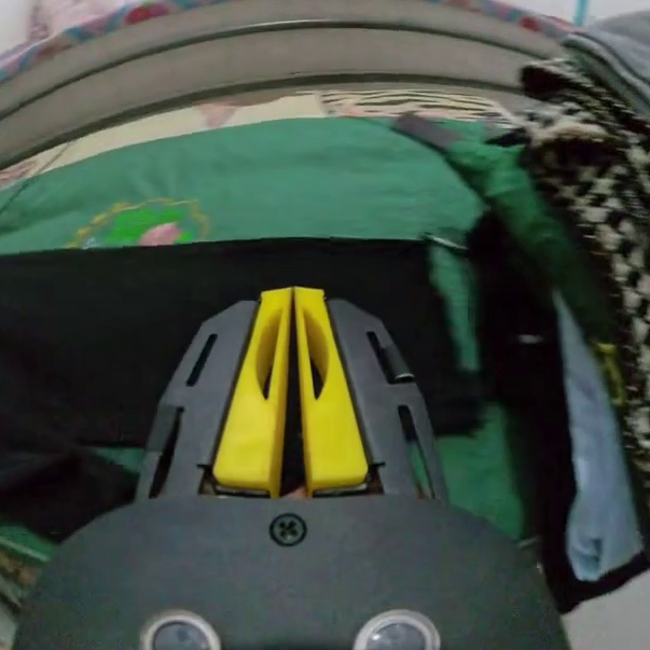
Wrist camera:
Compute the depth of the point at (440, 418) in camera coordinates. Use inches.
It's roughly 11.9 inches from the lens.
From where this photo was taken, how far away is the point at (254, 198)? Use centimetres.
The camera is 46.5 centimetres from the point at (254, 198).
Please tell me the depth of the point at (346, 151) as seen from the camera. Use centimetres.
Its depth is about 53.7 centimetres.
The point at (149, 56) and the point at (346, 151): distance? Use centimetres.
104.1 centimetres or so.
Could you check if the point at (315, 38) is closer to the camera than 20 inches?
No
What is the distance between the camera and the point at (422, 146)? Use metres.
Around 0.562 metres.
